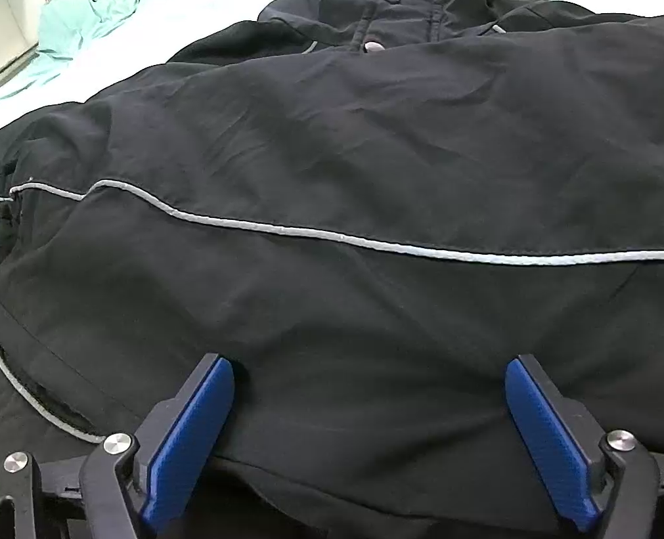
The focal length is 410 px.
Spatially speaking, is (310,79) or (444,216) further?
(310,79)

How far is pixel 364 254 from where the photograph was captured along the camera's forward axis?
124mm

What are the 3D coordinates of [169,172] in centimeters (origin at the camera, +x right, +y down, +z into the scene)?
(-6.8, -3.9, 15.6)

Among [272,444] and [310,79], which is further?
[310,79]

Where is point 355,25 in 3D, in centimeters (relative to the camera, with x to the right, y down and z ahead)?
(1.2, -15.8, 22.9)

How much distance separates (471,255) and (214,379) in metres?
0.083

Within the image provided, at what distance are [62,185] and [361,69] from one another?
0.157m

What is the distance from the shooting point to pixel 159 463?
0.231 ft

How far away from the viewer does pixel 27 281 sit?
150mm

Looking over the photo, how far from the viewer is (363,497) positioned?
0.099 meters

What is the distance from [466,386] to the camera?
0.104 m

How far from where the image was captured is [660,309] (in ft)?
0.295

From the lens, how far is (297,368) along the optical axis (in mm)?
115

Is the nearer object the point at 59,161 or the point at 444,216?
the point at 444,216

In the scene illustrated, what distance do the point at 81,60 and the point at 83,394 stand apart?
2.288 feet

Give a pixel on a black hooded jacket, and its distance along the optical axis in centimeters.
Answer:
[407,156], 13.6 centimeters

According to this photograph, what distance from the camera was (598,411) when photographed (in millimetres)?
89

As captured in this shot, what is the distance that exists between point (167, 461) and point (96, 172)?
0.146 m
